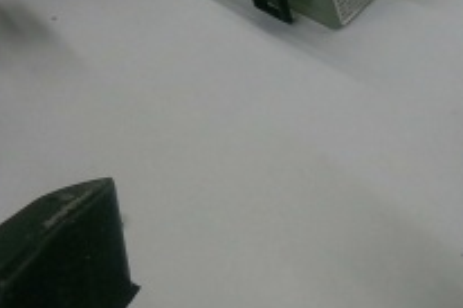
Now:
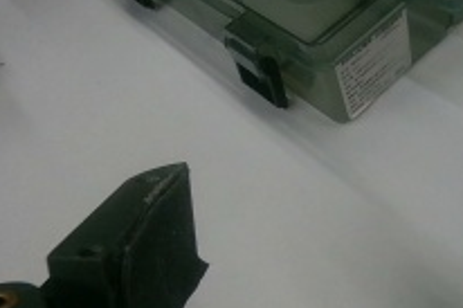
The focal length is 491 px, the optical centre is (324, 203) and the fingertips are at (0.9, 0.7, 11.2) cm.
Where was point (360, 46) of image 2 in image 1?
out of view
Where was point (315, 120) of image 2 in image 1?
[315, 30]
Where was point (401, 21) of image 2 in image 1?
out of view
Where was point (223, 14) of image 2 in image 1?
out of view
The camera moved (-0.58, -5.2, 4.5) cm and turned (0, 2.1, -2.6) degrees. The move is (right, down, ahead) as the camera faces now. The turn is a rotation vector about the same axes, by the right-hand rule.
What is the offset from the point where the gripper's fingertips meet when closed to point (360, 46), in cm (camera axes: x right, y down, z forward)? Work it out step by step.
In image 1: out of view, so can't triangulate
Depth ≈ 16.4 cm
Right of the camera = (x - centre x) · depth / focal length = (360 - 324) · 16.4 / 491 = 1.2 cm
Down from the camera = (y - centre y) · depth / focal length = (46 - 203) · 16.4 / 491 = -5.2 cm
From the fingertips = (right, down, depth) - fingertips = (1.2, -5.2, 16.4) - (0.9, 0.7, 11.2) = (0.3, -5.9, 5.2) cm
Between the fingers? no
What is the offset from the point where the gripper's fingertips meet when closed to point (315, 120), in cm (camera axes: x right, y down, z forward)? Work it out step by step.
In image 1: (315, 30)
Lens distortion: small
Corrected for the turn = (315, 30) rotated by (0, -2.1, 2.6) degrees = (305, 29)
Shift in y = 29 - 120 = -91 px
Pixels from centre = 29 - 203 = -174 px
Depth = (focal length · move down - pixels from centre · move ahead) / shift = (491 · (-5.2) - (-174) · 4.5) / (-91) = (-2553.2 - (-783)) / (-91) = -1770.2 / (-91) = 19.5 cm
Right of the camera = (x - centre x) · depth / focal length = (315 - 324) · 19.5 / 491 = -0.4 cm
Down from the camera = (y - centre y) · depth / focal length = (120 - 203) · 19.5 / 491 = -3.3 cm
From the fingertips = (right, down, depth) - fingertips = (-0.4, -3.3, 19.5) - (0.9, 0.7, 11.2) = (-1.3, -4.0, 8.3) cm
Between the fingers? no
